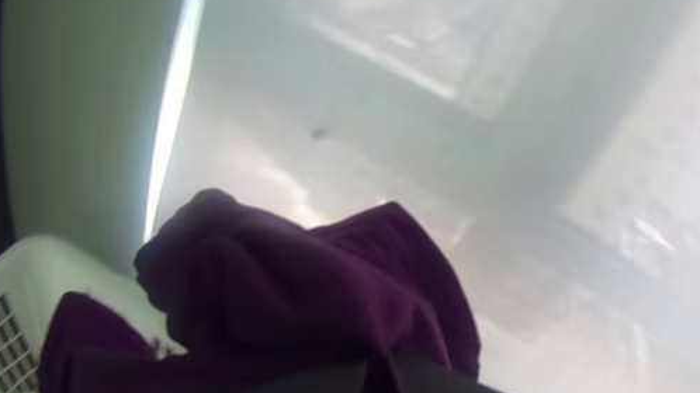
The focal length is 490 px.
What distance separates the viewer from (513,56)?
0.533m

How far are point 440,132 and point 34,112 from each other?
0.891 meters

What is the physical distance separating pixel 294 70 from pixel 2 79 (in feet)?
2.739

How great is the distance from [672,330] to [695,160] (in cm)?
27.8

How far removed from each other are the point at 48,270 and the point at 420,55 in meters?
0.562

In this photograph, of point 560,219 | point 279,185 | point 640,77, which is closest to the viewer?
point 640,77

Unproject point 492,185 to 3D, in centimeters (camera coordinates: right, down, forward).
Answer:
(18.6, -1.5, 61.7)

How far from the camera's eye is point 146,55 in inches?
28.41

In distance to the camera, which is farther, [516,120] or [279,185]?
[279,185]

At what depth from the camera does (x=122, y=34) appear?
2.370 feet

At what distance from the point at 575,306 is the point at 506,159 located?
0.253 metres

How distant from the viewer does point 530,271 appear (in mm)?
650

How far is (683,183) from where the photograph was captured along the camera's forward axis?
1.676 feet

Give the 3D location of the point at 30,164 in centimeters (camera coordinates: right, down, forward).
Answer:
(-79.0, -9.3, 101.1)

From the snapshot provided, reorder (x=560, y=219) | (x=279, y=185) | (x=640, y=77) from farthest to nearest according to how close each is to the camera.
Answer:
1. (x=279, y=185)
2. (x=560, y=219)
3. (x=640, y=77)

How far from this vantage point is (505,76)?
547 mm

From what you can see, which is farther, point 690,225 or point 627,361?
point 627,361

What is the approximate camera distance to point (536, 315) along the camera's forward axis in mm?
681

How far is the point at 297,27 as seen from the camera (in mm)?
614

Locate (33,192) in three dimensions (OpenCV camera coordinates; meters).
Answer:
(-0.814, -0.025, 1.055)

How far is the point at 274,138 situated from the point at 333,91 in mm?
123

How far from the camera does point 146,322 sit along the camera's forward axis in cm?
54.9
